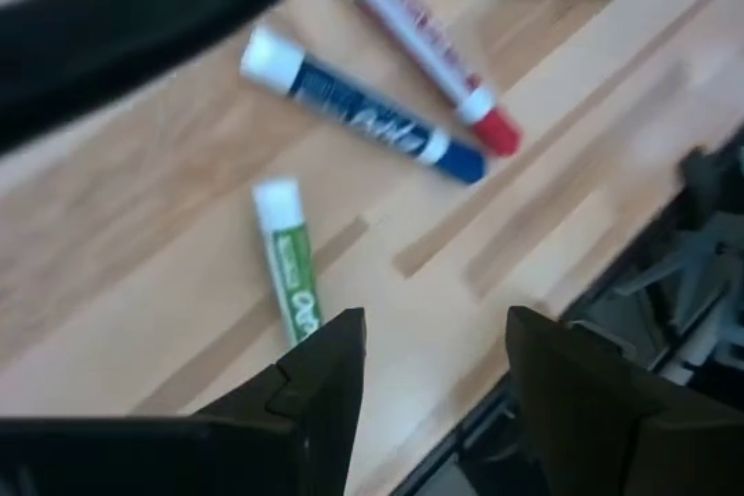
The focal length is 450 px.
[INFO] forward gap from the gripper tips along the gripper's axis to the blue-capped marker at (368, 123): 99 millimetres
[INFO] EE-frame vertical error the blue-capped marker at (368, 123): Up by 42 millimetres
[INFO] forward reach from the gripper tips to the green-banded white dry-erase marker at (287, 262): 74 millimetres
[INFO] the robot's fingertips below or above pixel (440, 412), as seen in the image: Above
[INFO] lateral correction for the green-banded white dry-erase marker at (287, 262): Left
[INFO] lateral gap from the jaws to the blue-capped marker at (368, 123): Left by 24 millimetres
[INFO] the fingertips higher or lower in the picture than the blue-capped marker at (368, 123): Lower
